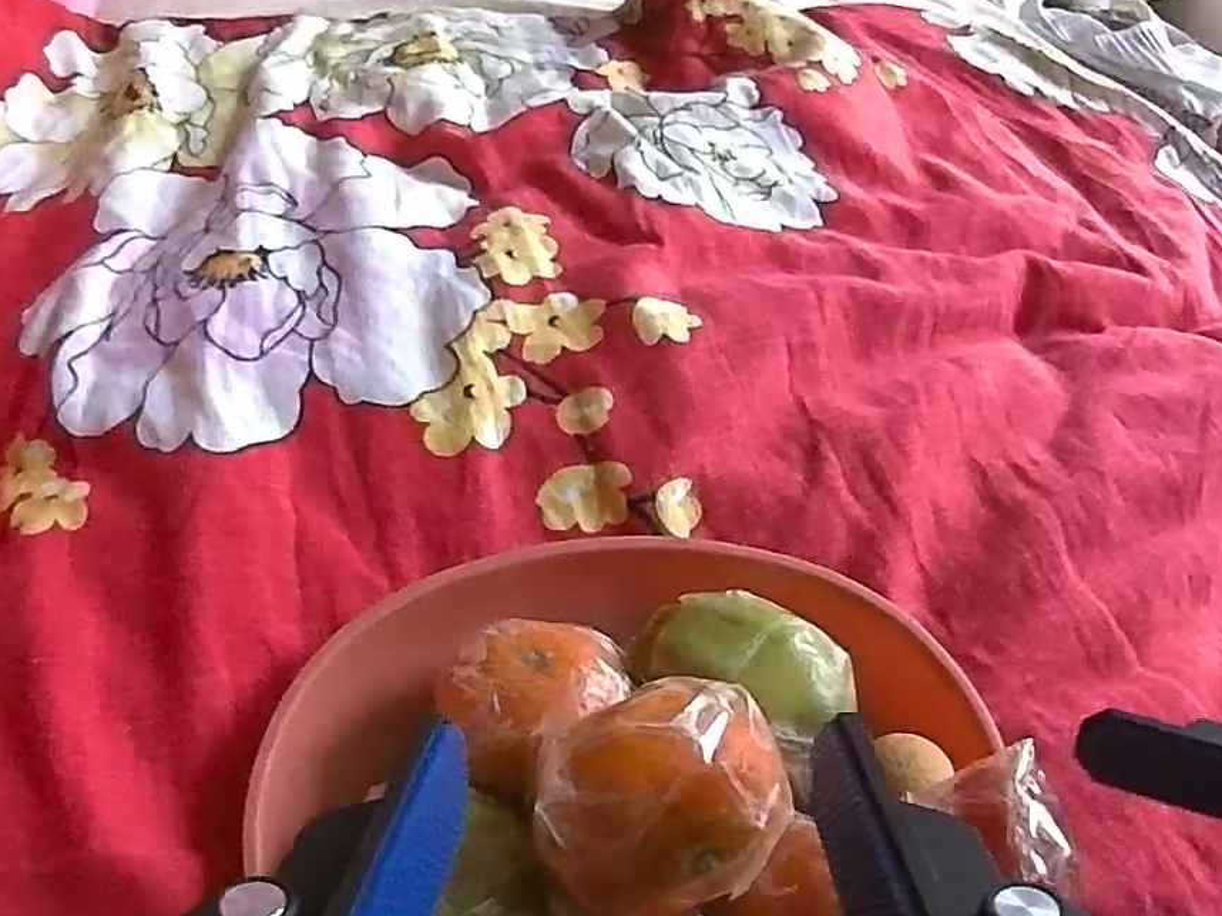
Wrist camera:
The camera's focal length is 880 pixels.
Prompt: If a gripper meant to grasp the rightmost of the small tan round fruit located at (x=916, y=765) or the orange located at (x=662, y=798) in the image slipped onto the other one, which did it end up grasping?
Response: the orange

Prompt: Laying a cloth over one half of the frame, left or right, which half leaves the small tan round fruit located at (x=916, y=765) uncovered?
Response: left

